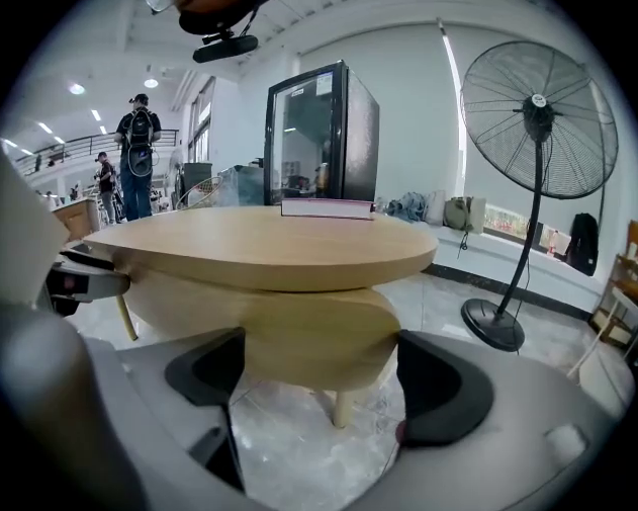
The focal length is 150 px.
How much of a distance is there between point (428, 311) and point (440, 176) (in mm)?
1069

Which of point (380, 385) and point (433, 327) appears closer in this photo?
point (380, 385)

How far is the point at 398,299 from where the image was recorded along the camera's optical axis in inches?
31.17

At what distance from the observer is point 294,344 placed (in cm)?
7.4

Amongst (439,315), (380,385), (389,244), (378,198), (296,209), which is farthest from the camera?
(378,198)

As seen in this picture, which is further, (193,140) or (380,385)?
(193,140)

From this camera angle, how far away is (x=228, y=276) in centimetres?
6.2

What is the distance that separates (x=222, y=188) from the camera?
55.91 inches

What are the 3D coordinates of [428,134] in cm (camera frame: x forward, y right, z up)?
(90.9, 90.0, 100.2)

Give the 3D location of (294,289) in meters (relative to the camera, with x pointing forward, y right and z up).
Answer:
(0.064, -0.010, -0.015)

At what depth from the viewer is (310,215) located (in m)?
0.253

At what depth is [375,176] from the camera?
769mm

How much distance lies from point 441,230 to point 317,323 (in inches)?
49.38

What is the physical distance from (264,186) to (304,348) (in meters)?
0.743

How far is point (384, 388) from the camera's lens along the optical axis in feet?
1.148

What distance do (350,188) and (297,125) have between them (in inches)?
13.83

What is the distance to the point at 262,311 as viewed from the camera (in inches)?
2.69

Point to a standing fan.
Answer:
(536,108)
